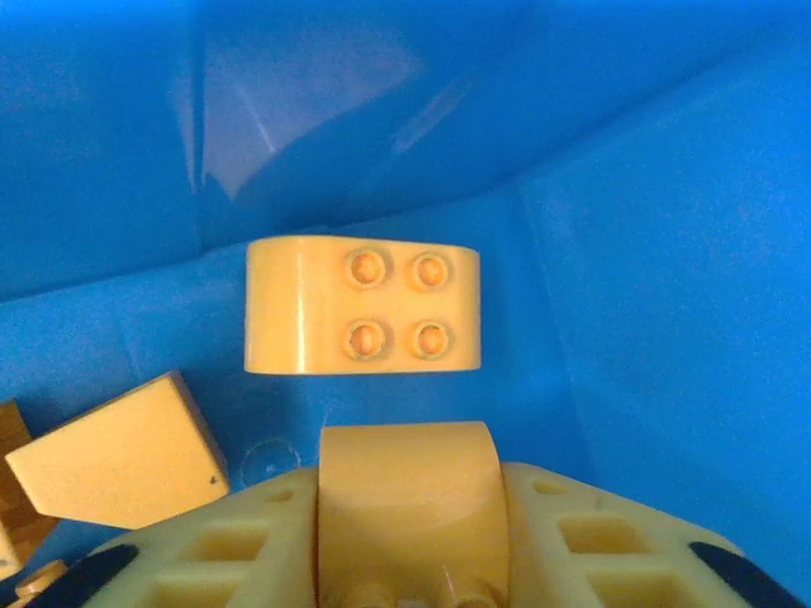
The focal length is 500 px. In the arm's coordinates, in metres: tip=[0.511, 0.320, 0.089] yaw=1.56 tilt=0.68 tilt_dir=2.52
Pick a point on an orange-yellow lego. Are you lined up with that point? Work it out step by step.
Orange-yellow lego: pixel (406, 488)
Spot straight below the gripper: (412, 491)
Error right in the image: about -0.006 m
Error up in the image: about 0.003 m
Image right, in the arm's axes = (cos(yaw), sin(yaw)) = (cos(1.56), sin(1.56)) = (0.011, 1.000)
Image up, in the arm's axes = (-sin(yaw), cos(yaw)) = (-1.000, 0.011)
Move = error right * image right + error up * image up = -0.006 * (0.011, 1.000) + 0.003 * (-1.000, 0.011) = (-0.003, -0.006) m
Goal = tip + move = (0.511, 0.320) + (-0.003, -0.006) = (0.508, 0.314) m
Length of the move = sqrt((-0.003)^2 + (-0.006)^2) = 0.007 m
Lined up (within 0.02 m)? 0.007 < 0.02, so yes
